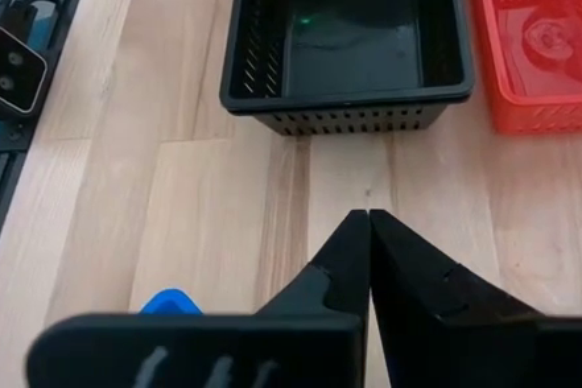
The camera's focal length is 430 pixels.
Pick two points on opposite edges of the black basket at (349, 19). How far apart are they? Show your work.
True span ≈ 11.0 cm
Opposite edges: (230, 24), (465, 24)
Span in the image = 465 - 230 = 235 px
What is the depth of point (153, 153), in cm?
25.7
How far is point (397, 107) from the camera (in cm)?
18.7
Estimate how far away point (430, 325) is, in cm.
6.0
